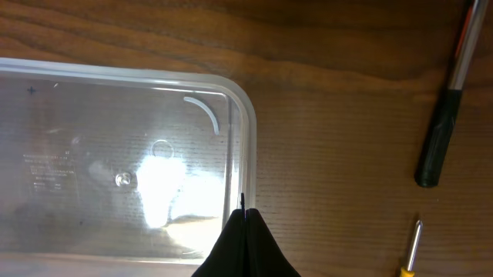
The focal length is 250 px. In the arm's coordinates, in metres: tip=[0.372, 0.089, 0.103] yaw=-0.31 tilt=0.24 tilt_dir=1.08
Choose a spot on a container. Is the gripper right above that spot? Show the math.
Container: pixel (129, 141)
Where the gripper would land: (239, 153)
Error right in the picture ~ -0.090 m
Error up in the picture ~ 0.009 m
Picture right, in the arm's axes = (cos(yaw), sin(yaw)) = (cos(-0.31), sin(-0.31)) = (0.952, -0.305)
Picture up, in the arm's axes = (-sin(yaw), cos(yaw)) = (0.305, 0.952)
Move = error right * picture right + error up * picture up = -0.090 * (0.952, -0.305) + 0.009 * (0.305, 0.952) = (-0.083, 0.036) m
New position = tip + move = (0.372, 0.089) + (-0.083, 0.036) = (0.289, 0.125) m
Length of the move = sqrt((-0.083)**2 + 0.036**2) = 0.090 m
Lined up (within 0.02 m)? 0.090 >= 0.02, so no
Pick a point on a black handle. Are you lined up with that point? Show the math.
Black handle: pixel (427, 176)
Where the gripper would land: (239, 153)
Error right in the picture ~ 0.157 m
Error up in the picture ~ -0.019 m
Picture right, in the arm's axes = (cos(yaw), sin(yaw)) = (cos(-0.31), sin(-0.31)) = (0.952, -0.305)
Picture up, in the arm's axes = (-sin(yaw), cos(yaw)) = (0.305, 0.952)
Move = error right * picture right + error up * picture up = 0.157 * (0.952, -0.305) + (-0.019) * (0.305, 0.952) = (0.144, -0.066) m
New position = tip + move = (0.372, 0.089) + (0.144, -0.066) = (0.516, 0.023) m
Length of the move = sqrt(0.144**2 + (-0.066)**2) = 0.158 m
Lined up (within 0.02 m)? 0.158 >= 0.02, so no
